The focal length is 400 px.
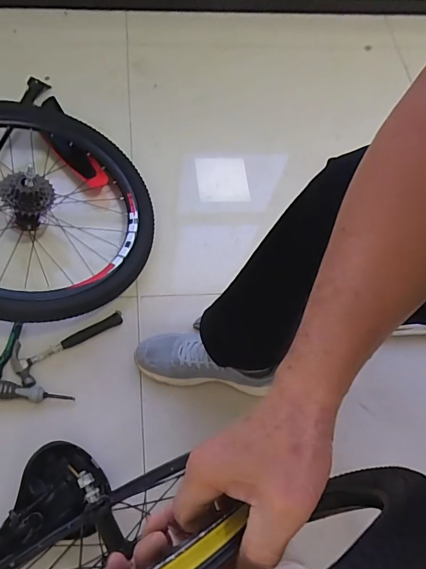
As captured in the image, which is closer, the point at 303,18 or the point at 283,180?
the point at 303,18

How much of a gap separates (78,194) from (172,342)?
0.384 m

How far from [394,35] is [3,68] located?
1.108m

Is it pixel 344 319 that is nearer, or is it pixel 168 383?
pixel 344 319

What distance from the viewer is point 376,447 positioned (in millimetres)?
791

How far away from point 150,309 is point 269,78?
2.826 feet

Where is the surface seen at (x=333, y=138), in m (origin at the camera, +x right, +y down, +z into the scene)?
(0.404, -0.489, 1.557)

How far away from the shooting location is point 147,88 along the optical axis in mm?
1110

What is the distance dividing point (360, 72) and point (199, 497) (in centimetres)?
148.4

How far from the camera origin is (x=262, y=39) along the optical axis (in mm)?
1235

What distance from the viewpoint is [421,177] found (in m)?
0.278

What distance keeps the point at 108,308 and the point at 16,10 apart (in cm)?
82.3

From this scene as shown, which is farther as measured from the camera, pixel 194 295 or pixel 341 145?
pixel 341 145

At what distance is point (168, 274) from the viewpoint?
2.853 feet

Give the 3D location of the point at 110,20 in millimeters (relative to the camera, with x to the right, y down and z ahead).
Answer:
(-283, -687, 1149)

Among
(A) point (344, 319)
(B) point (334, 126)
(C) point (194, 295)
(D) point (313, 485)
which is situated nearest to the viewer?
(D) point (313, 485)

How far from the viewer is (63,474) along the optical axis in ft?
1.951

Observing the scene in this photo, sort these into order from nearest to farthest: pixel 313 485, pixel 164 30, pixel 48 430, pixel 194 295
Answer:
1. pixel 313 485
2. pixel 48 430
3. pixel 194 295
4. pixel 164 30

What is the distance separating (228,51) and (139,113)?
0.296 m

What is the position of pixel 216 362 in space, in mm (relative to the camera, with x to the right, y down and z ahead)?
(3, 136, 675)

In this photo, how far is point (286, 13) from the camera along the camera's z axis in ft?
4.062

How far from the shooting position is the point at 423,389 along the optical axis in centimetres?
85.4

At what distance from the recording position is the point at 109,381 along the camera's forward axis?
73.2cm
